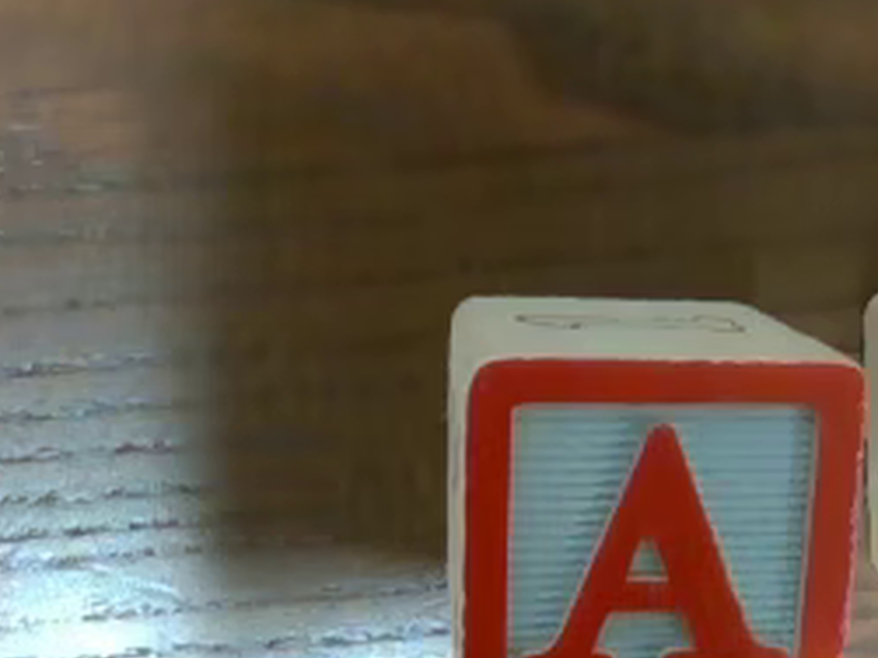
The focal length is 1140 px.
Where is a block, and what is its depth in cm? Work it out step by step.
Pixel: (652, 418)
Opposite edges: (453, 520), (855, 526)
Span in the image = √((855 − 453)² + (526 − 520)²) = 402 px
Actual span ≈ 2.9 cm
Depth = focal length × actual span ÷ span in the image = 1140 × 2.9 ÷ 402 = 8.2 cm
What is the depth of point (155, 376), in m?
0.105
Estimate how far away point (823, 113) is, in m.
0.108
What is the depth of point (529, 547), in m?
0.081
